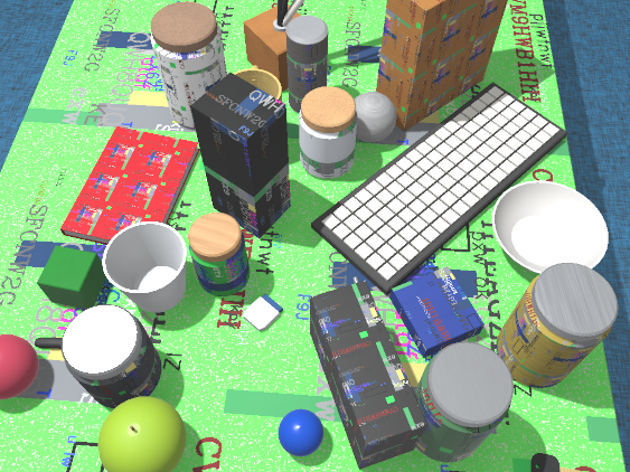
Operator: The ball @ (300, 433) from point (515, 218), distance?
Robot: Close to 38.5 centimeters.
Operator: Point (410, 425) from the key @ (549, 469), distance?
Robot: Close to 17.9 centimeters.
Operator: The box @ (244, 152) from the jar @ (218, 254), distance?
Robot: Close to 10.9 centimeters.
Operator: Point (307, 168) from point (45, 131), distance?
Robot: Close to 36.8 centimeters.
